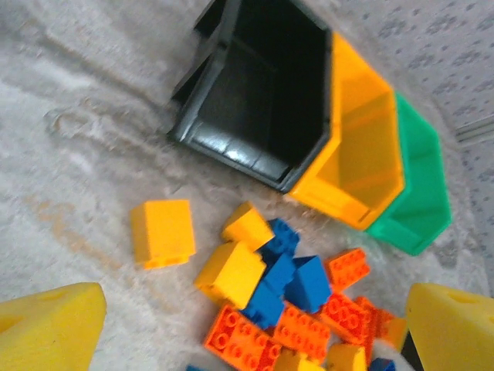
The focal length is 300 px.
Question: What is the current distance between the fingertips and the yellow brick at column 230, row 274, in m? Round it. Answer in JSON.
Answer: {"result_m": 0.13}

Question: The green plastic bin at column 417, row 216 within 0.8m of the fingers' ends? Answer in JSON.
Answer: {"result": true}

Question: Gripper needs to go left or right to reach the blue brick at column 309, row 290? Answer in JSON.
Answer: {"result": "right"}

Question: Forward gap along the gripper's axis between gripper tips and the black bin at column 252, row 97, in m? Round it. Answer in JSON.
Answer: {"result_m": 0.27}

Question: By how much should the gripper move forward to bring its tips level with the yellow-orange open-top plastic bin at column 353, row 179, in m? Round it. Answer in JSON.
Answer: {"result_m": 0.27}

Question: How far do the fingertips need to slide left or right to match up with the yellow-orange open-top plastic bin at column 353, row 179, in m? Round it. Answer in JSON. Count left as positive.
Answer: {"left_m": -0.12}

